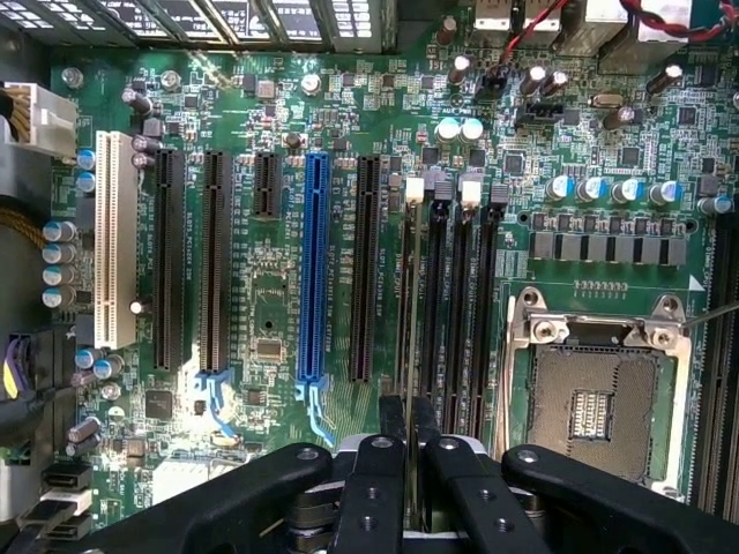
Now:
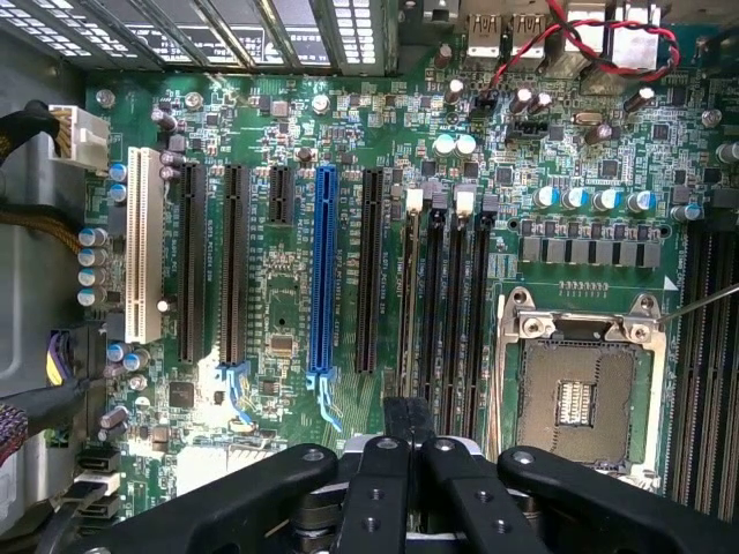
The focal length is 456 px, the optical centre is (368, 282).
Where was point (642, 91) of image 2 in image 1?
[669, 69]
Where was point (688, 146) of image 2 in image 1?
[718, 131]
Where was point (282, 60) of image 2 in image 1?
[268, 35]
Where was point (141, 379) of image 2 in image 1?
[114, 387]
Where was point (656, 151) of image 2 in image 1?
[682, 137]
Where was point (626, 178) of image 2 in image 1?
[648, 167]
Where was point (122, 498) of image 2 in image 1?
[95, 517]
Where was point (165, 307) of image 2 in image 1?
[139, 309]
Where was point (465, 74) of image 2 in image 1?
[471, 51]
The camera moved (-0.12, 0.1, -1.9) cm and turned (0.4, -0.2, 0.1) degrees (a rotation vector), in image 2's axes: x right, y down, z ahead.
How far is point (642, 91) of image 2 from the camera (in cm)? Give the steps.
Same point in image 1: (669, 69)
Lens distortion: small
Corrected for the turn = (669, 69) rotated by (-0.4, 0.2, -0.1) degrees = (670, 72)
Disparity in x = 670 - 642 = 28 px
Pixels from centre = 670 - 368 = 302 px
Depth = (focal length * move right - pixels from centre * move ahead) / disparity = (456 * (-0.12) - 302 * (-1.9)) / 28 = (-54.72 - (-573.8)) / 28 = 519.08 / 28 = 18.5 cm
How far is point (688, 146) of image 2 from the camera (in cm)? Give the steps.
Same point in image 1: (718, 131)
Lens distortion: small
Corrected for the turn = (718, 131) rotated by (-0.4, 0.2, -0.1) degrees = (719, 134)
Disparity in x = 719 - 688 = 31 px
Pixels from centre = 719 - 368 = 351 px
Depth = (focal length * move right - pixels from centre * move ahead) / disparity = (456 * (-0.12) - 351 * (-1.9)) / 31 = (-54.72 - (-666.9)) / 31 = 612.18 / 31 = 19.7 cm
